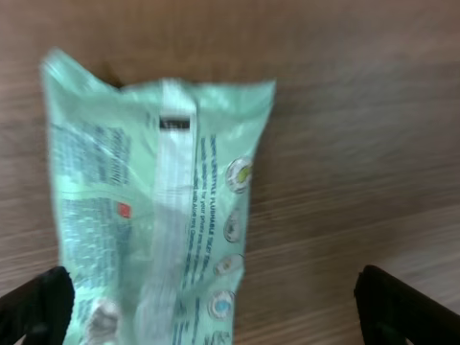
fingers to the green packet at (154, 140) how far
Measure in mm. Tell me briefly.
53 mm, roughly.
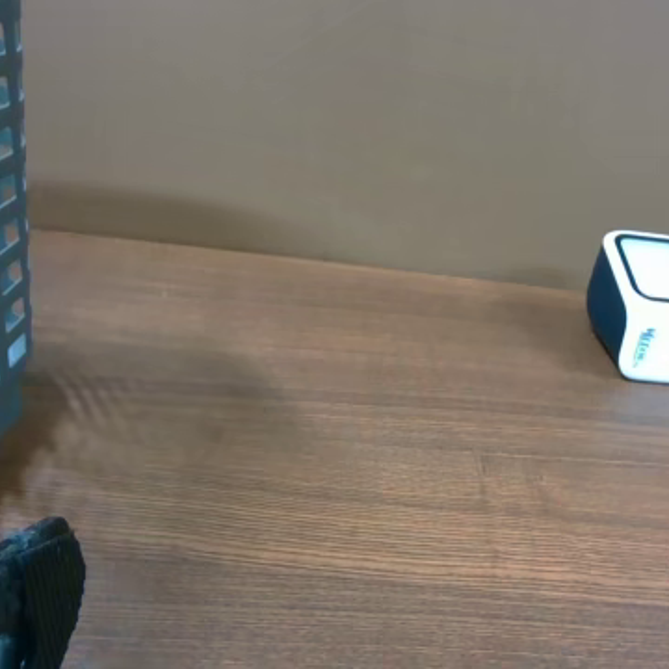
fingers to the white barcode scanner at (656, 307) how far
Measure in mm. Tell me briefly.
438 mm, roughly.
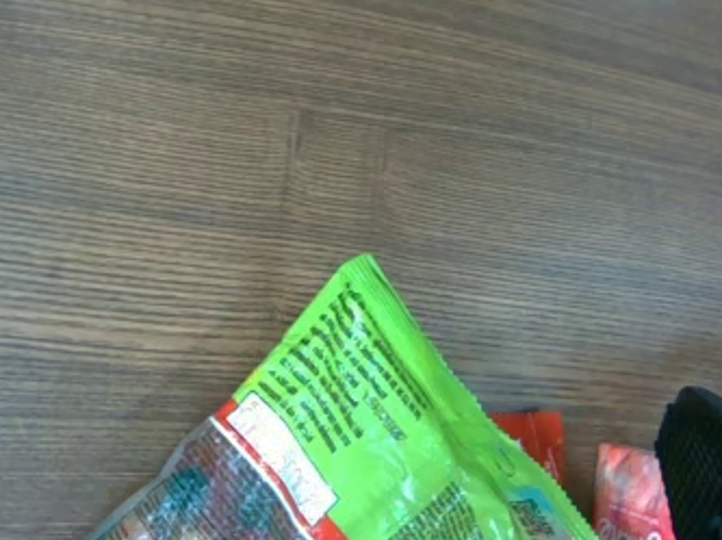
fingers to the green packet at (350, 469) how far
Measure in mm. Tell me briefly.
144 mm, roughly.
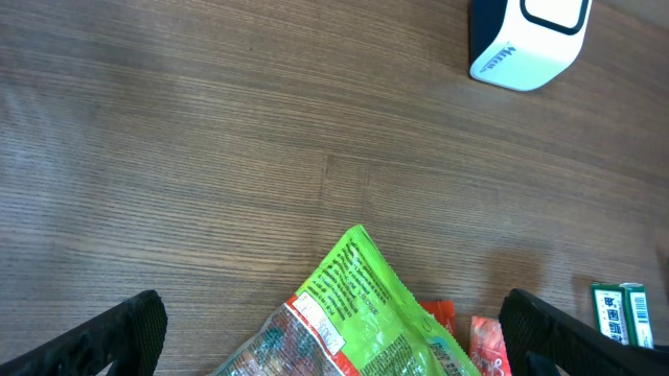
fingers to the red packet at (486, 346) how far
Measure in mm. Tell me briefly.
214 mm, roughly.
